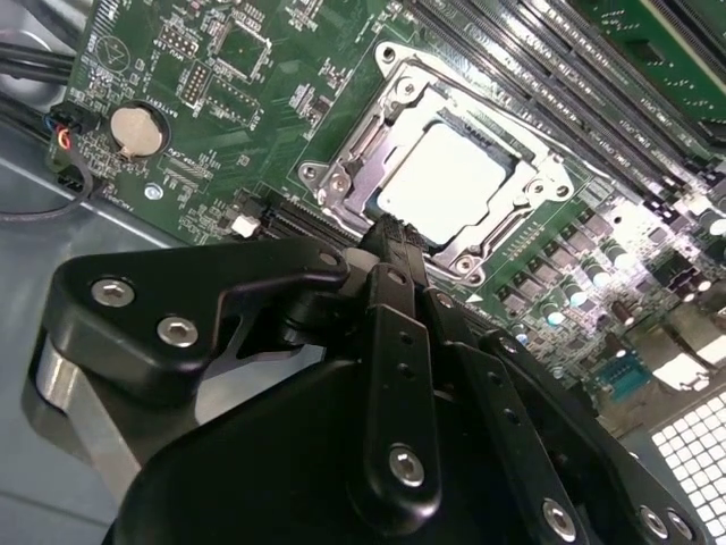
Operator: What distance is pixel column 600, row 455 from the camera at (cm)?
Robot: 8.8 centimeters or so.
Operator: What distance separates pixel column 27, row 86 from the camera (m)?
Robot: Roughly 0.187 meters.
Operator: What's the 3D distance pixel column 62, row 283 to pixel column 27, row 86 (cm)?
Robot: 17.2 centimeters or so.
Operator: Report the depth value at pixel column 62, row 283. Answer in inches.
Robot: Maybe 2.7 inches.
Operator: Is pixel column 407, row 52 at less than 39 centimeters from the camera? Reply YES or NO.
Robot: YES
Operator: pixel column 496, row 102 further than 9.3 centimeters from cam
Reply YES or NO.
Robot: YES
